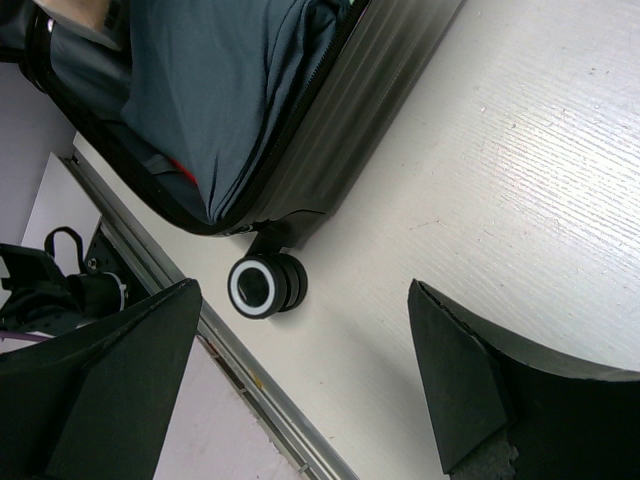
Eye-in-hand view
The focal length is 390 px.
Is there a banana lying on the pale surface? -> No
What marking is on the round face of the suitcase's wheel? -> A white ring
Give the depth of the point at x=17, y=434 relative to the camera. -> Approximately 6 cm.
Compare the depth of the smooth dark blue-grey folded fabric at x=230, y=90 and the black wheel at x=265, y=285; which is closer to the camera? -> The smooth dark blue-grey folded fabric.
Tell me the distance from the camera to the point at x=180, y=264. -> Approximately 46 cm.
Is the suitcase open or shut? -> The suitcase is open.
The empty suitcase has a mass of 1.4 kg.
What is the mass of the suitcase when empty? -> The empty suitcase has a mass of 1.4 kg.
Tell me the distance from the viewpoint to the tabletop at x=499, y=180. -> Approximately 27 cm.
